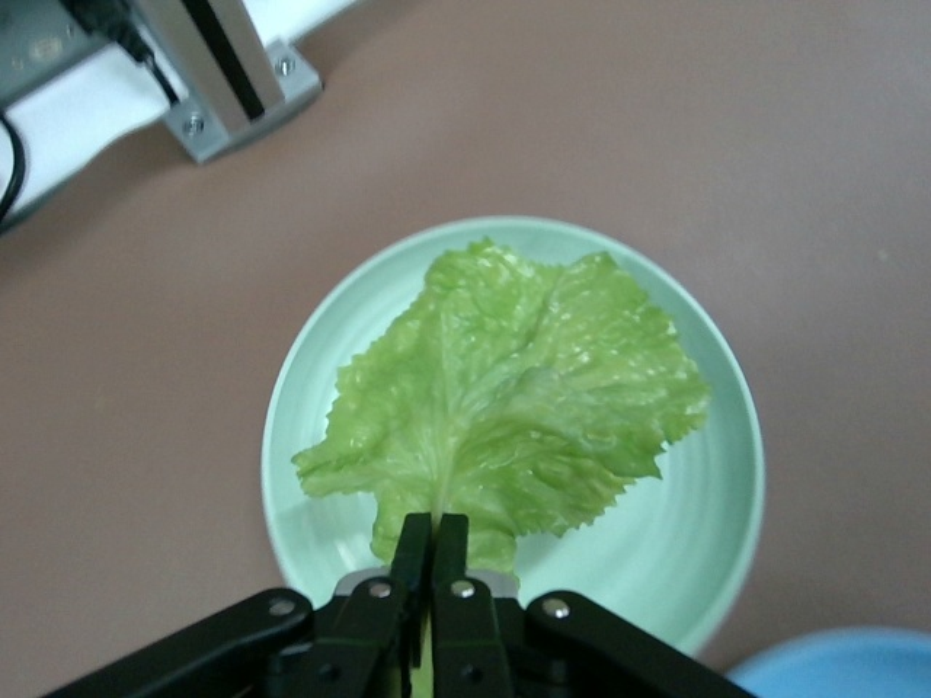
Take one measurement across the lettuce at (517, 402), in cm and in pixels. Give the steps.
Actual span ≈ 12.1 cm
Edge pixels: (381, 558), (629, 275)
Apparent span = √((629 − 381)² + (558 − 275)²) = 376 px
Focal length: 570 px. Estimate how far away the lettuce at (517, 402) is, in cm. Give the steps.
Distance = focal length × actual span / apparent span = 570 × 12.1 / 376 = 18.3 cm
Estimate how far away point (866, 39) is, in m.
0.305
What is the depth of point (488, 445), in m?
0.168
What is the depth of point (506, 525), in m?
0.166
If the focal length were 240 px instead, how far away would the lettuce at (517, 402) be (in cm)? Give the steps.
Distance = focal length × actual span / apparent span = 240 × 12.1 / 376 = 7.7 cm
